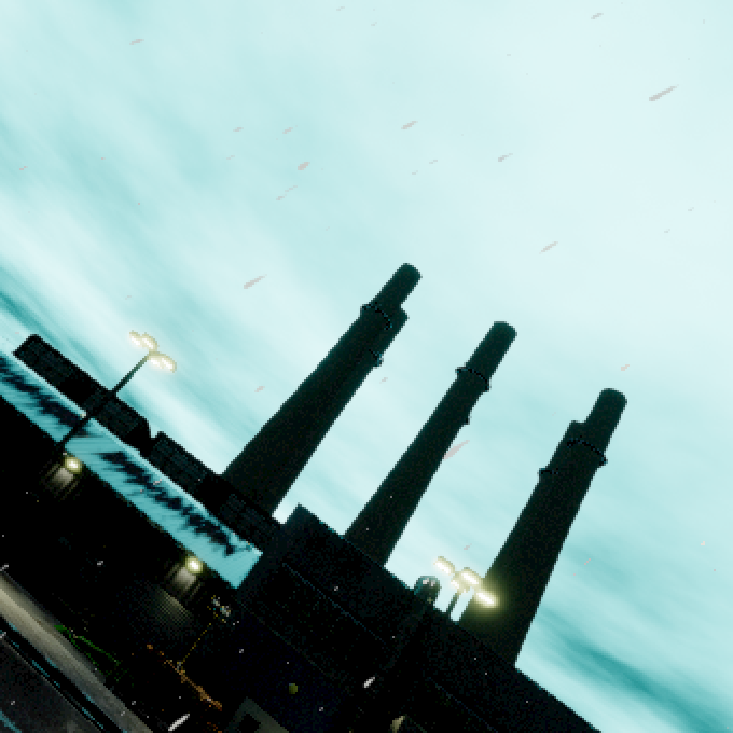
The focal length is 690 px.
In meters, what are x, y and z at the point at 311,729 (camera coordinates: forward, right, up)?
(32.11, -2.39, -14.72)

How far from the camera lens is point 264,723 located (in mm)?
32096

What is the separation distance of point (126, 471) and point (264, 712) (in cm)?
1474

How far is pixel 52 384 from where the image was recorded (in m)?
47.5

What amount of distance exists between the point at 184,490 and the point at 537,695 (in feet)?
77.5

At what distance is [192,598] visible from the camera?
4052 cm

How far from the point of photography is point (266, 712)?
3226 centimetres

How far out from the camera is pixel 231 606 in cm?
3341

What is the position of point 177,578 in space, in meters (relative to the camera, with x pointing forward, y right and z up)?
(40.81, -10.56, -11.22)

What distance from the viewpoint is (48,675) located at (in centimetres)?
2032

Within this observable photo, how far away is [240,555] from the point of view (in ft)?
130

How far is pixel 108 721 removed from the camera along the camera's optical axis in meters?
20.3

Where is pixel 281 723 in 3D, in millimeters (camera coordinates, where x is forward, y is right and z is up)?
(32074, -3659, -14467)

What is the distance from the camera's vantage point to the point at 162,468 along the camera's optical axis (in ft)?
152
